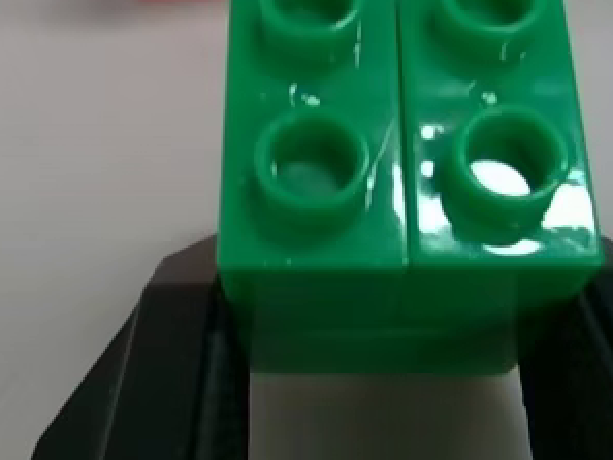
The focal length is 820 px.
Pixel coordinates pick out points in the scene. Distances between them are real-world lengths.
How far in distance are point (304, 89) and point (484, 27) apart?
18 millimetres

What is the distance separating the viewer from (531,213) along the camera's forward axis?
71 mm

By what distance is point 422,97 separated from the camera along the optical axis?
0.259 feet

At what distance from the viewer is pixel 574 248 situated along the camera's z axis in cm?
7.2

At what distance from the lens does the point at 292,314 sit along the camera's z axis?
81 mm

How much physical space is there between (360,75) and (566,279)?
0.091ft

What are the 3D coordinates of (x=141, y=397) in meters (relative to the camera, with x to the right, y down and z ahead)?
(-0.014, 0.014, 0.068)

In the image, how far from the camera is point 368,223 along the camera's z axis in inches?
2.93

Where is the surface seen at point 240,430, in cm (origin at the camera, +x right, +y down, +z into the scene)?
(-0.7, 2.1, 8.4)

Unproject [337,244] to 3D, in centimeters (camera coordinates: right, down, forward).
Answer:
(0.3, 0.1, 7.4)

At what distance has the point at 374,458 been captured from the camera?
9.0 centimetres

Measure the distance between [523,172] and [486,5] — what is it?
0.020 m

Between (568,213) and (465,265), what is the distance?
0.011m

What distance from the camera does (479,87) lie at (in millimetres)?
79

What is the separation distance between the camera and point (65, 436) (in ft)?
0.221

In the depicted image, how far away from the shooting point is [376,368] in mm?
87
